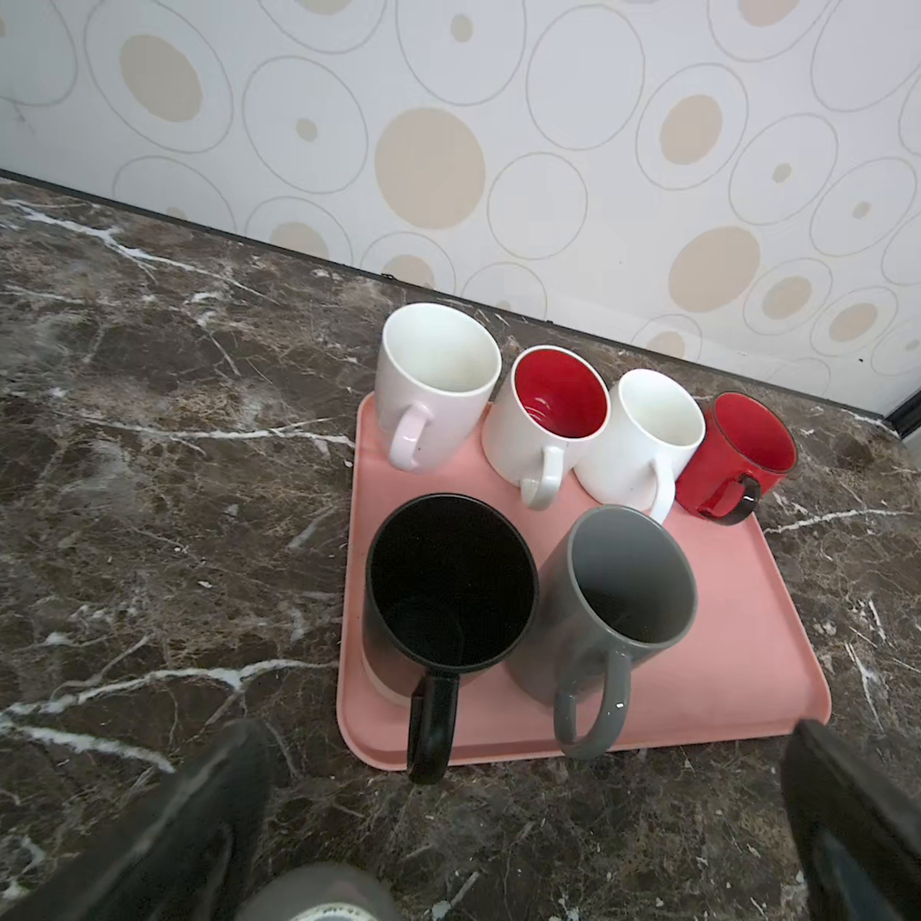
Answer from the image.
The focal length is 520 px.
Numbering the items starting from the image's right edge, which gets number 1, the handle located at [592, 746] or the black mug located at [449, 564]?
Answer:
the handle
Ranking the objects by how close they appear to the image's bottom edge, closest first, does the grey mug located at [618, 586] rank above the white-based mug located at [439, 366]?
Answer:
yes
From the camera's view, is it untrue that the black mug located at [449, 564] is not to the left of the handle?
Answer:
yes
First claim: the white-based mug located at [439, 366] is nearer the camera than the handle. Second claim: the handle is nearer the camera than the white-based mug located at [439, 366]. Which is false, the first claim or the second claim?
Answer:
the first claim
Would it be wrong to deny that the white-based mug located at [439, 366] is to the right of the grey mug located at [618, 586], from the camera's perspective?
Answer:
no
